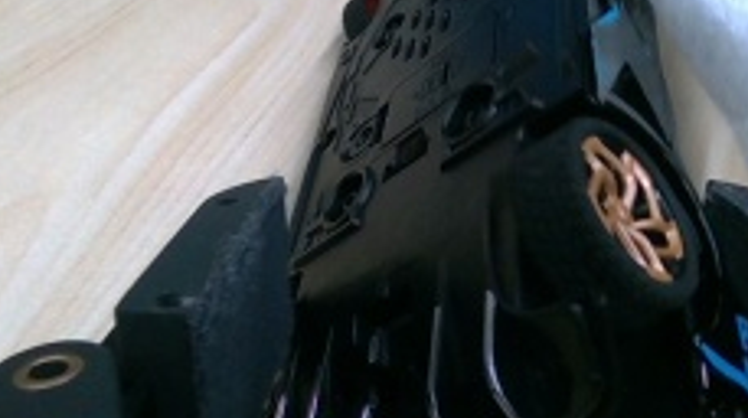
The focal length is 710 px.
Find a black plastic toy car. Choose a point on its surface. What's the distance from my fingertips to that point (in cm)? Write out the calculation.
Where the fingertips would meet: at (491, 230), depth ≈ 11.4 cm
Black plastic toy car: at (501, 386), depth ≈ 6.9 cm
Forward = object depth - fingertip depth = 6.9 - 11.4 = -4.5 cm
Right of the fingertips ≈ -0.3 cm
Down from the fingertips ≈ 1.2 cm
Straight-line distance = sqrt(forward^2 + right^2 + down^2) = sqrt((-4.5)^2 + (-0.3)^2 + 1.2^2) = 4.7 cm
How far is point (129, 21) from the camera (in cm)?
17.6
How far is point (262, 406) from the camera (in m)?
0.08
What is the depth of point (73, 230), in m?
0.14
